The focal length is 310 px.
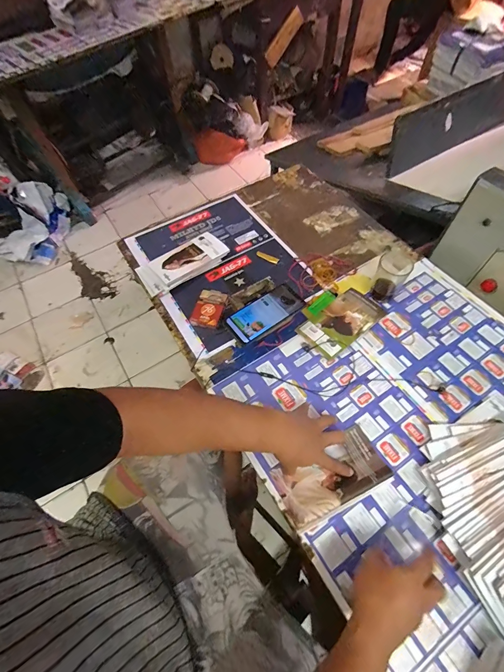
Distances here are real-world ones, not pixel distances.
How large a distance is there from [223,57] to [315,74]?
636 mm

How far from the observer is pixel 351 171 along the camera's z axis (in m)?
1.17

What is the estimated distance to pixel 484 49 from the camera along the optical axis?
136.1cm

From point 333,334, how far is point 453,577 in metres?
0.42

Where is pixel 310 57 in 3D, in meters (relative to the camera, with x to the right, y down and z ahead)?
(0.385, -1.824, 2.043)

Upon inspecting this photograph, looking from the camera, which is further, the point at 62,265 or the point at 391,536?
the point at 62,265

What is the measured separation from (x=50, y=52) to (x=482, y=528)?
82.62 inches

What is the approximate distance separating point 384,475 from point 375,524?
0.07 m

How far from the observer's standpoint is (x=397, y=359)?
61.8 cm

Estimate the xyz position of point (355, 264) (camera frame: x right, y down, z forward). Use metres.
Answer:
(0.248, -0.173, 0.751)

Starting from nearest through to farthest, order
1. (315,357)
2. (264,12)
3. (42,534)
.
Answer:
(42,534) → (315,357) → (264,12)

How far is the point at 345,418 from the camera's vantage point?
0.56m

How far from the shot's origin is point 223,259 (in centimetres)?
76.2

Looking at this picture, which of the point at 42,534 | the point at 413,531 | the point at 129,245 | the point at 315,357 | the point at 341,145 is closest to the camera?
the point at 42,534

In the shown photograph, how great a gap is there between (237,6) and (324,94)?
2.788 feet

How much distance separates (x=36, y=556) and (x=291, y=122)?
9.015 feet

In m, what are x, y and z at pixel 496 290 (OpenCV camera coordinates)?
(0.543, -0.100, 0.693)

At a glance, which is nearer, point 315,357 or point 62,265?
point 315,357

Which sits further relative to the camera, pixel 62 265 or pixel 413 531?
pixel 62 265

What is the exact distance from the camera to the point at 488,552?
42.1cm

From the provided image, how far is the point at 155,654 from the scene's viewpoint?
29.3cm

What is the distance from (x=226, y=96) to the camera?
1.99 m

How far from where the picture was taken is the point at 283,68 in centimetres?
202.0
